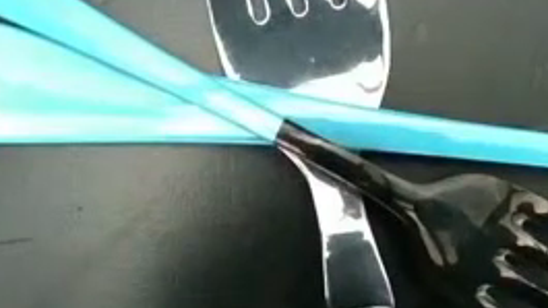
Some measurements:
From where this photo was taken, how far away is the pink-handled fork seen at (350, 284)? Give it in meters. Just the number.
0.097
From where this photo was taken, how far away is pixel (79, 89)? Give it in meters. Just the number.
0.098
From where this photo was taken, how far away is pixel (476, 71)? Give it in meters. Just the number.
0.101
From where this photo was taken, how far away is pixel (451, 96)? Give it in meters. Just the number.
0.100
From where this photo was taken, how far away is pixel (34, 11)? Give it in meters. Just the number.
0.098
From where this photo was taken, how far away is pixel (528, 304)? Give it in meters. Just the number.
0.099
